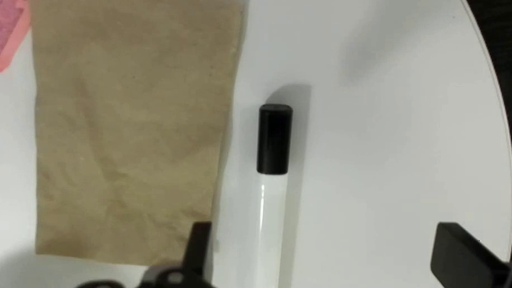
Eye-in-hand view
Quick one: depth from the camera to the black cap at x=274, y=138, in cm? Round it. approx. 21 cm
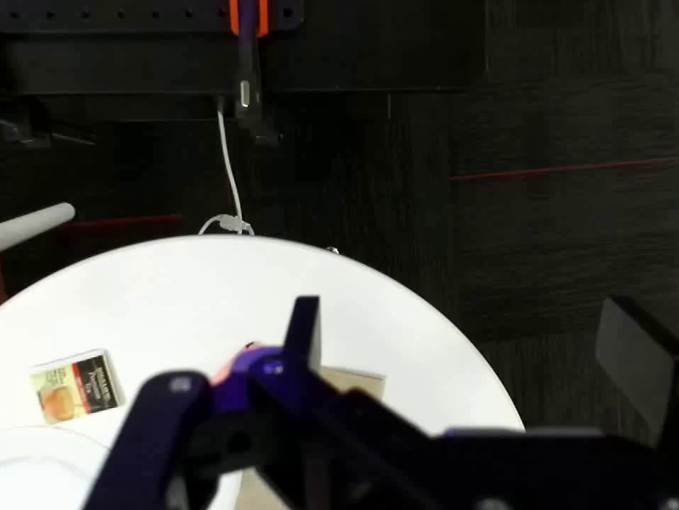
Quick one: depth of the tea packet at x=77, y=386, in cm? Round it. approx. 44 cm
